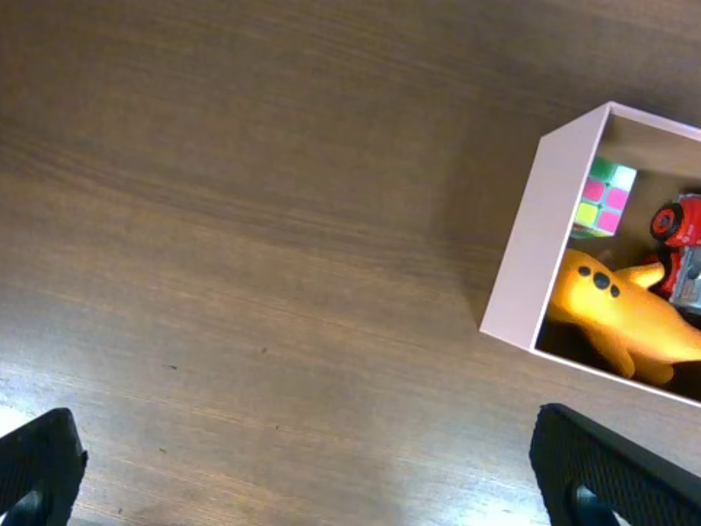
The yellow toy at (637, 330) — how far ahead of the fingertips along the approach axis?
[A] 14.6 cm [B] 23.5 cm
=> B
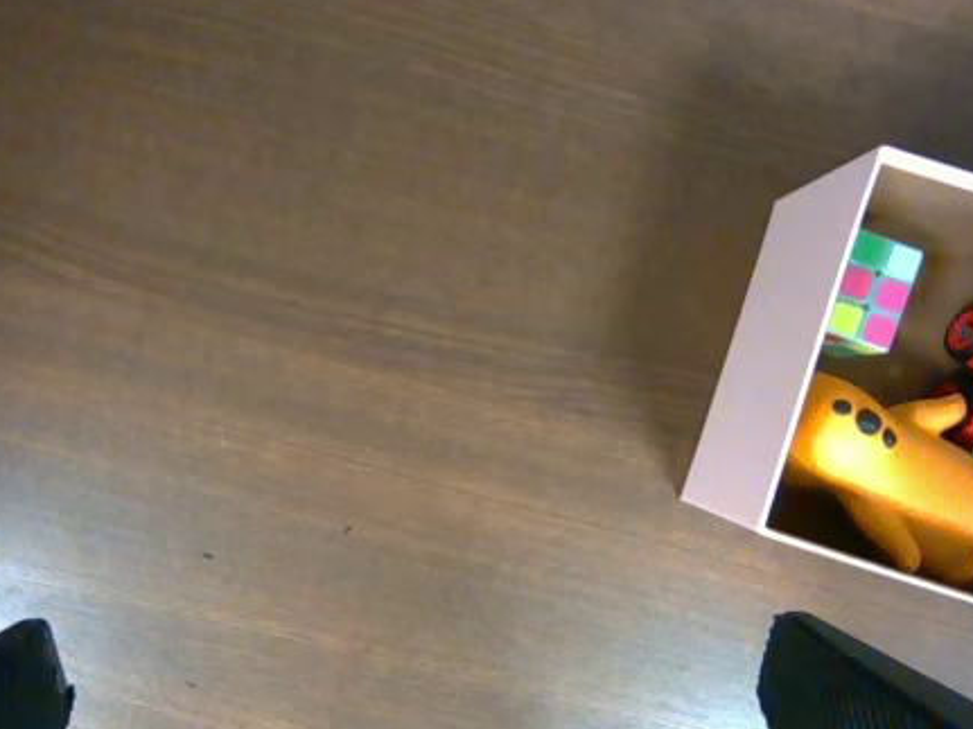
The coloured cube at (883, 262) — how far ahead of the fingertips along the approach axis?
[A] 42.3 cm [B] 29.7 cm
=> B
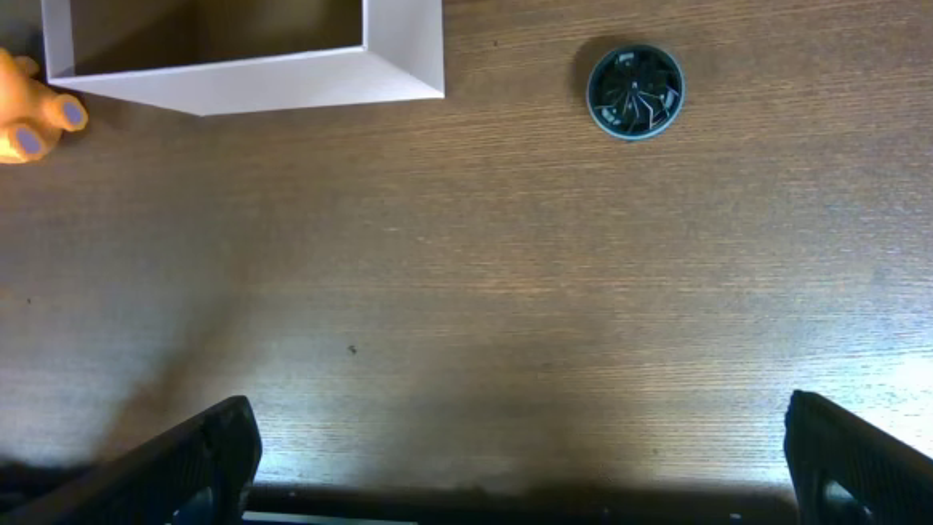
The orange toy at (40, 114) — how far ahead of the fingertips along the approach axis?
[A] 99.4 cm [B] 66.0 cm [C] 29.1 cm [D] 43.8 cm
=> C
